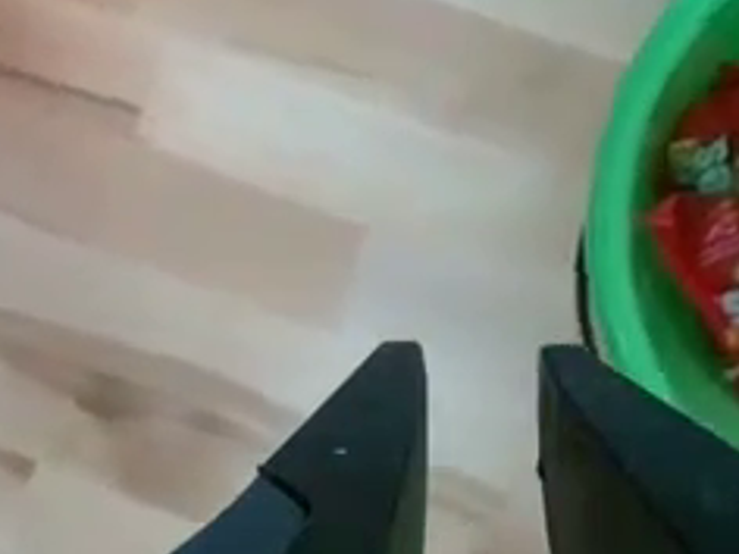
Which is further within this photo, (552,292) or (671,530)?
(552,292)

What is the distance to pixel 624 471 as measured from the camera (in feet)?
0.259

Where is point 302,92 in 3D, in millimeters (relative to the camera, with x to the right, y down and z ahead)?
(-25, -69, 380)

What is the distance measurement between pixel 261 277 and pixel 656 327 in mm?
162

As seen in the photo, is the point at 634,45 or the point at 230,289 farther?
the point at 230,289

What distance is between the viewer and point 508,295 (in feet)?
1.229

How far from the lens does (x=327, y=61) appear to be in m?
0.377

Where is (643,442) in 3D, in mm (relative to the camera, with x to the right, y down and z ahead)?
(22, 13, 81)

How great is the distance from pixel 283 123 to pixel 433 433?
12.9 cm

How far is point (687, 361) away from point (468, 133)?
125mm

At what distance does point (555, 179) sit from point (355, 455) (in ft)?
0.987

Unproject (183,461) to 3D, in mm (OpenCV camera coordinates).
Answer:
(-72, 71, 402)

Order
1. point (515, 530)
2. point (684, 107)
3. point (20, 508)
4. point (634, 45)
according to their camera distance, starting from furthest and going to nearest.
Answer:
point (20, 508) > point (515, 530) > point (634, 45) > point (684, 107)

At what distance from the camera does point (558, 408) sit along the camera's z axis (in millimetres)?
96

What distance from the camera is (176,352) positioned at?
0.398 m

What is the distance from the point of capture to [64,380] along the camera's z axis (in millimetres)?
407

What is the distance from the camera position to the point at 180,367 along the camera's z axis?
399mm

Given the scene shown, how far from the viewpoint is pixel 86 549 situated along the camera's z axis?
412 mm

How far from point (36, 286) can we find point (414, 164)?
157 mm

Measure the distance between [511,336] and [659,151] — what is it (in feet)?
0.307

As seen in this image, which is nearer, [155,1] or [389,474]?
[389,474]

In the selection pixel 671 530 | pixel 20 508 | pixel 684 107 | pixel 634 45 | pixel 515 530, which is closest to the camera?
pixel 671 530

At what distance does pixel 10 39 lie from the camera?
39.7 centimetres
